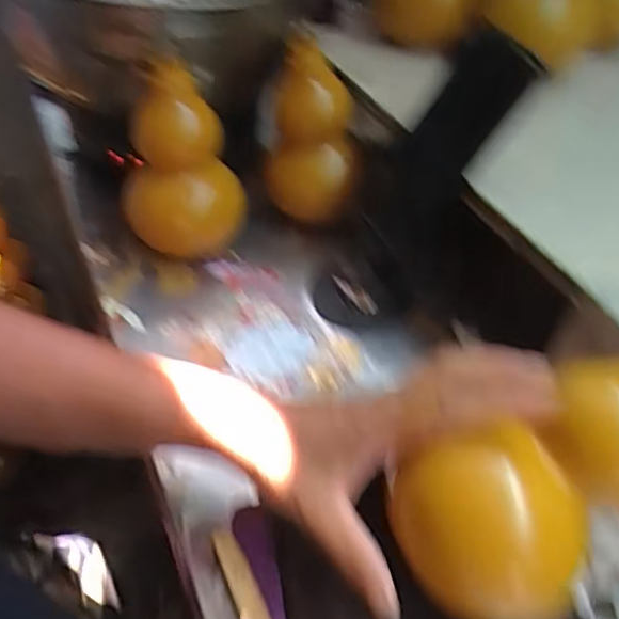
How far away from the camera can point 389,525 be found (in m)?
0.28

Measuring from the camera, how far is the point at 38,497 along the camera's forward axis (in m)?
0.78

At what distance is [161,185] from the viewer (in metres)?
0.50

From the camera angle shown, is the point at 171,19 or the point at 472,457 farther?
the point at 171,19

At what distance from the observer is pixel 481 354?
304 mm

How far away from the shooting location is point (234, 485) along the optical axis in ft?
1.29

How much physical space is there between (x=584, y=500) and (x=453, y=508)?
0.06 metres

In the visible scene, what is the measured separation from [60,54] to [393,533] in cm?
49.6

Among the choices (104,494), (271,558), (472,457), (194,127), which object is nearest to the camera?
(472,457)

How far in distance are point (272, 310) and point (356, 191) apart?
13.3 centimetres

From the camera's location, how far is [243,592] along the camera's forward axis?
0.32 m

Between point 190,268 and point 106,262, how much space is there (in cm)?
7.6

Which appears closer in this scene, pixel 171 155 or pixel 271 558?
pixel 271 558

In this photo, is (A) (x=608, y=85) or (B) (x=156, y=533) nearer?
(A) (x=608, y=85)

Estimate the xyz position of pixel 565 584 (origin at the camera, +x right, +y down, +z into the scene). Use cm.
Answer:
(11.7, 12.6, 27.2)

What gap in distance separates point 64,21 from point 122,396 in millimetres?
359

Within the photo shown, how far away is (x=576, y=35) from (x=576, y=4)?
4.0 centimetres

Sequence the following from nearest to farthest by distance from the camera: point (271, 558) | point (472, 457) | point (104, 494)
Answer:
point (472, 457), point (271, 558), point (104, 494)

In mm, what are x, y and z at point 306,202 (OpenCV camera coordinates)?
(-3, -103, 587)

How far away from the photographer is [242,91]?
0.59 meters

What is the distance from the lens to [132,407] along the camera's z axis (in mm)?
328

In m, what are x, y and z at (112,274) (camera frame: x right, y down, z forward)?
(-0.169, -0.030, 0.522)

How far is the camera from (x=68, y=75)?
558 millimetres
